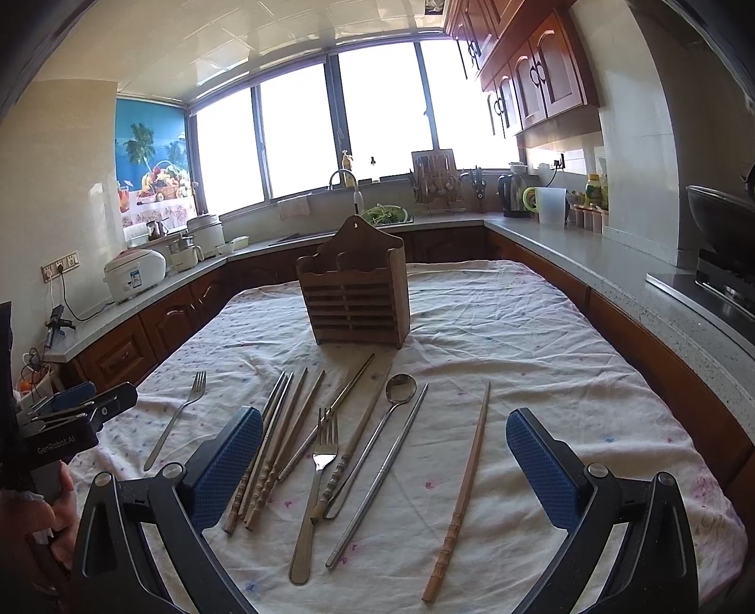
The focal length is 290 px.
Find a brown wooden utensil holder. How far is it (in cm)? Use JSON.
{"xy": [355, 293], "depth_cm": 39.5}
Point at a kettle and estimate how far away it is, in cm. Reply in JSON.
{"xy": [512, 195], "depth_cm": 125.7}
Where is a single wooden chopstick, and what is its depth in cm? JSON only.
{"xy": [465, 482], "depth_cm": 19.8}
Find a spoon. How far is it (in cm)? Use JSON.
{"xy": [394, 402], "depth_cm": 30.5}
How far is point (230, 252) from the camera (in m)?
1.621
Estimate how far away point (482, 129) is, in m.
1.660
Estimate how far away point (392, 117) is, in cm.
171.3
